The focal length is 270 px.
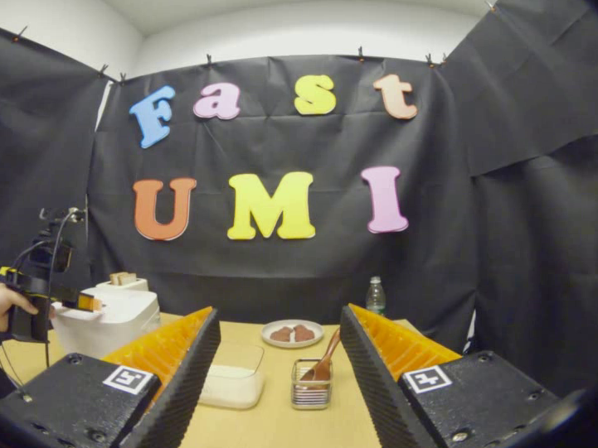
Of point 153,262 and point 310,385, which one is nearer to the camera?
point 310,385

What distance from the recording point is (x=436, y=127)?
1.04 meters

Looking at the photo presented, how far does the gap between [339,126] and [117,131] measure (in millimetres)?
1119

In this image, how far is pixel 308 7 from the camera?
1.44 m

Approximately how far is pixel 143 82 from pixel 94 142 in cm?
47.0

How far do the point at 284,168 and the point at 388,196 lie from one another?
0.46 m

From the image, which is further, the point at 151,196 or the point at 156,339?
the point at 151,196

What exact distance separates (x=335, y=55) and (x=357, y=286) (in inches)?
50.47

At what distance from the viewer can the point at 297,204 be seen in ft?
3.58

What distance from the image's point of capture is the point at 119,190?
40.92 inches

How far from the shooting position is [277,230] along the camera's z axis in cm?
108.1

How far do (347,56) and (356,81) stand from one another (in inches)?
7.60

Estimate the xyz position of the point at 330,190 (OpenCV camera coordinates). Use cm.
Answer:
(13.2, -15.8, 109.2)

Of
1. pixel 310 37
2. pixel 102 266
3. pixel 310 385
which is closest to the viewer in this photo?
pixel 310 385

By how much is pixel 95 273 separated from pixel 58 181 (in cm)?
53.6

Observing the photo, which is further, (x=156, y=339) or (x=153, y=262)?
(x=153, y=262)

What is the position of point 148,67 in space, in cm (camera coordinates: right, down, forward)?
(-117.5, -139.6, 150.1)

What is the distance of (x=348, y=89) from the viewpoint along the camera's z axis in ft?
3.65

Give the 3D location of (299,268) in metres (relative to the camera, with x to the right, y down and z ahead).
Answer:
(0.005, 0.205, 1.058)

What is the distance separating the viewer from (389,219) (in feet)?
3.43

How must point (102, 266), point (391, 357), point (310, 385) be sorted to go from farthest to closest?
point (102, 266) > point (310, 385) > point (391, 357)

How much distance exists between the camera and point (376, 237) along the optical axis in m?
1.05

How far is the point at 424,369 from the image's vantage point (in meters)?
0.08
